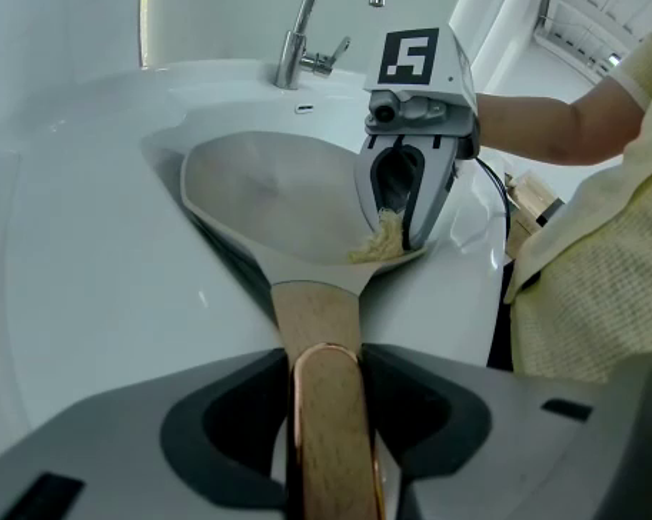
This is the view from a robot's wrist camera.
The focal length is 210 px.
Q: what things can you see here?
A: there's a pan with a wooden handle, a white sink, a metal faucet, two grippers, a pale yellow scrubber and part of a person.
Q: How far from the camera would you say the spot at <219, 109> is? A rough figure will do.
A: roughly 25 centimetres
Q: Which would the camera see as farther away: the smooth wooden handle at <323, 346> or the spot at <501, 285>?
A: the spot at <501, 285>
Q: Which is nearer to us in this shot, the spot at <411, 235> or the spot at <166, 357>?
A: the spot at <166, 357>
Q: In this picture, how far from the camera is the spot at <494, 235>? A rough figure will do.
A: roughly 21 centimetres
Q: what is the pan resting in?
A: a white sink
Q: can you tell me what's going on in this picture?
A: one gripper holds a pan by its handle over a white sink while another gripper, by a person's arm, presses a pale fibrous scrubber against the inside of the pan.
